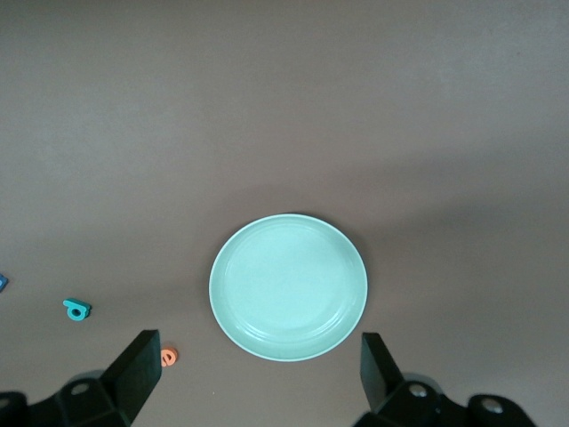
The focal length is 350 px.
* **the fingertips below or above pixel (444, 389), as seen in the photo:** above
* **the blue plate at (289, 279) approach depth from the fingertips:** 27.9 cm
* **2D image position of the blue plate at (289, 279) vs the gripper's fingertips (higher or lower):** higher
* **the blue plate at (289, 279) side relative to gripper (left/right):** right
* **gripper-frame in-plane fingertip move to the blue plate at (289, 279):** right: 1.7 cm / down: 5.7 cm
